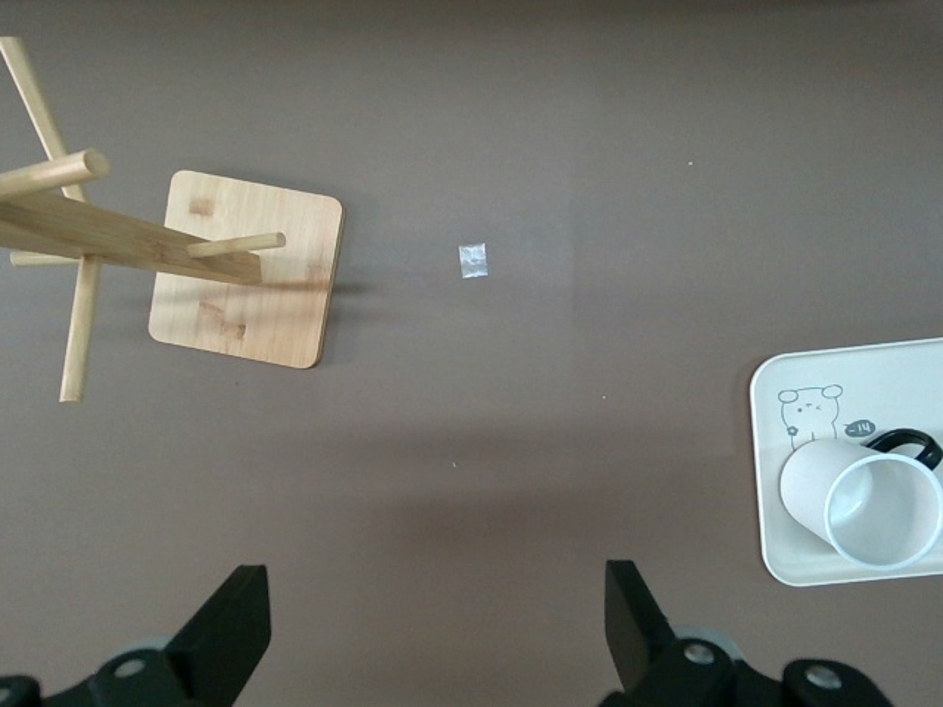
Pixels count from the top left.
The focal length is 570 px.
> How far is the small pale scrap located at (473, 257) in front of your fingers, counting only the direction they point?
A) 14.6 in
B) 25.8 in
A) 14.6 in
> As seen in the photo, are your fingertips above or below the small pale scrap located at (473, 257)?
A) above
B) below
B) below
